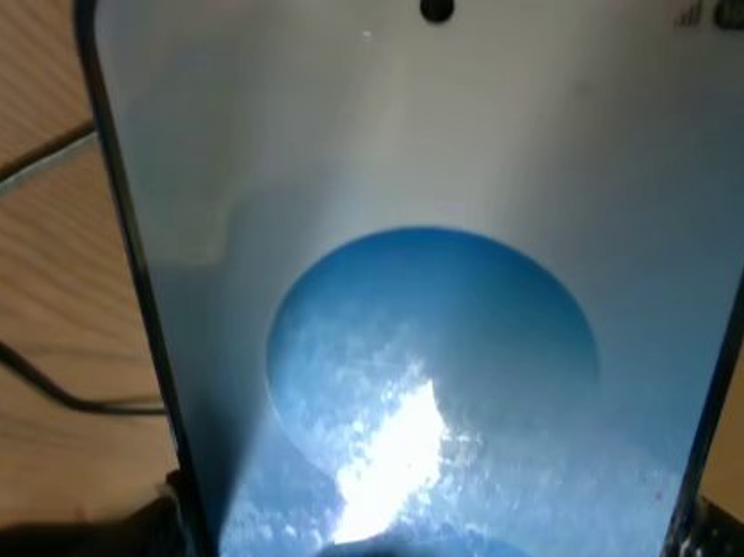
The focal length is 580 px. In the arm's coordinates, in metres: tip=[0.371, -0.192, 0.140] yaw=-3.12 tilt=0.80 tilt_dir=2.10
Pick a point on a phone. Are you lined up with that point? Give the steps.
Phone: at (452, 187)
Going straight down, the gripper lands at: (433, 525)
Gap right in the picture ~ 0.017 m
Gap up in the picture ~ 0.047 m
Picture right, in the arm's axes = (cos(yaw), sin(yaw)) = (cos(-3.12), sin(-3.12)) = (-1.000, -0.022)
Picture up, in the arm's axes = (-sin(yaw), cos(yaw)) = (0.022, -1.000)
Move = gap right * picture right + gap up * picture up = 0.017 * (-1.000, -0.022) + 0.047 * (0.022, -1.000) = (-0.016, -0.047) m
New position = tip + move = (0.371, -0.192) + (-0.016, -0.047) = (0.355, -0.239) m
Length of the move = sqrt((-0.016)**2 + (-0.047)**2) = 0.050 m
Lined up (within 0.02 m)? 0.050 >= 0.02, so no
